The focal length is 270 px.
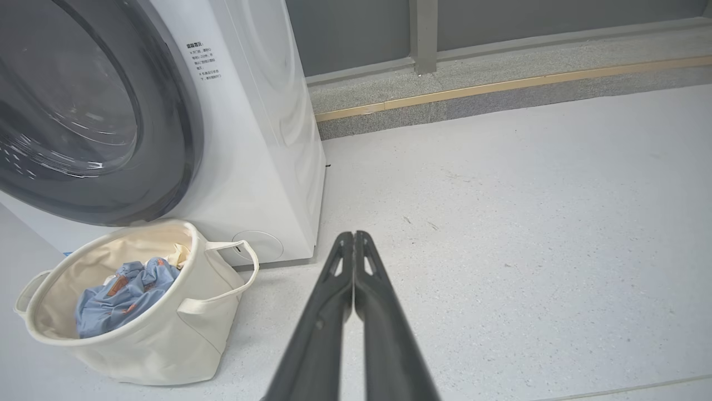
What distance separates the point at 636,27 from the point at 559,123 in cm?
78.0

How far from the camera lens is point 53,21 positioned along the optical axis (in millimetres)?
340

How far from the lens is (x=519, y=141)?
907mm

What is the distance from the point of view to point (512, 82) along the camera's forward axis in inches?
39.87

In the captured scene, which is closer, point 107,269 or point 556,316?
point 556,316

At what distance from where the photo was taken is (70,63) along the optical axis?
388 millimetres

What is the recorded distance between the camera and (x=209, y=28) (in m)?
0.344

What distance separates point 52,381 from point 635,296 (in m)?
1.174

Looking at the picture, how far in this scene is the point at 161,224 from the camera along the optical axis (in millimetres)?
551

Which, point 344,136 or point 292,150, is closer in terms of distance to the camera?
point 292,150

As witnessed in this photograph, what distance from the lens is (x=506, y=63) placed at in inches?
44.87

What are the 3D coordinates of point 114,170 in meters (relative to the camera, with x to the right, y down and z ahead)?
(-0.415, -0.050, 0.467)

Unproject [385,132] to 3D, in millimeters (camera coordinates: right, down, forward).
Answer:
(128, -266, 1106)

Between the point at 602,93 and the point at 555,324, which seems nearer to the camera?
the point at 555,324

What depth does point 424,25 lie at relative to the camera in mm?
1079

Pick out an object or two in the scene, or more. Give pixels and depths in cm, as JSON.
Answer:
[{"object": "cream basket", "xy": [155, 345], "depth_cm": 39.5}, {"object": "yellow strip", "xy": [501, 86], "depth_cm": 101.9}, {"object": "white washing machine", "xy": [262, 166], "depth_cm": 47.7}, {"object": "clothes", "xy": [119, 298], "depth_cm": 42.8}]

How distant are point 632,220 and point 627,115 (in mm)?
554

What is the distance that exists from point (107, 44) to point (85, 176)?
0.253 meters
